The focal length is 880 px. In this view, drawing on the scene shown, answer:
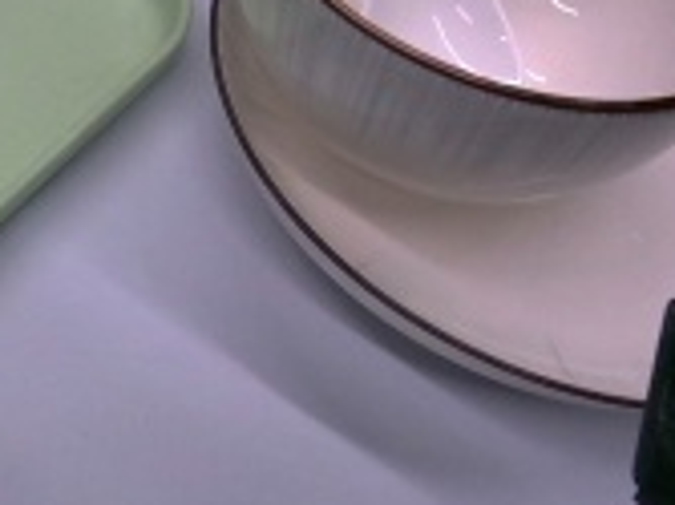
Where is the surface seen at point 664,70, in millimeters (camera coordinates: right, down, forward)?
(73, -42, 226)

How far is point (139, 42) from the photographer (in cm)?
24.1

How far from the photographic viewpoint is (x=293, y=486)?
0.614ft

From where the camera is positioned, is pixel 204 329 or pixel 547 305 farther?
pixel 547 305

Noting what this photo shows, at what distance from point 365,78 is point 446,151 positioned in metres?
0.02

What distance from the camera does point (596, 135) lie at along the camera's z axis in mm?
172

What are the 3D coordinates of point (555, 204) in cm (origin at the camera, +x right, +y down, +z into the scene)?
(5.4, -1.2, 24.5)

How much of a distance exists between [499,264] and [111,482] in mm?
109

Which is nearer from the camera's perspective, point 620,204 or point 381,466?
point 381,466

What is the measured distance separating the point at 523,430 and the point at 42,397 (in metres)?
0.11

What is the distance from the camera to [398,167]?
0.19 metres

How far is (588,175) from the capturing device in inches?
7.41

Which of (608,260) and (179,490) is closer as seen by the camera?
(179,490)

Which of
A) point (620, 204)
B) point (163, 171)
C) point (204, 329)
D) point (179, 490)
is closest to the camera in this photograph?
point (179, 490)

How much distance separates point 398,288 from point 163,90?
0.08 m

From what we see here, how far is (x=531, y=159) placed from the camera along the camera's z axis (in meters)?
0.18

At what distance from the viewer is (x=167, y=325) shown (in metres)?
0.20

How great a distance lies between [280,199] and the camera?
0.616ft

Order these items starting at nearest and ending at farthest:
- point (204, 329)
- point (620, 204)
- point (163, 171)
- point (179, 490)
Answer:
point (179, 490) → point (204, 329) → point (163, 171) → point (620, 204)

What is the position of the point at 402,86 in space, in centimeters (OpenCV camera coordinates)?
(1.1, -3.0, 16.8)

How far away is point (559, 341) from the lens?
8.55 inches

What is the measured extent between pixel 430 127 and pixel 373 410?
6.6cm

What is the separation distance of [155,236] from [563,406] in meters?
0.10
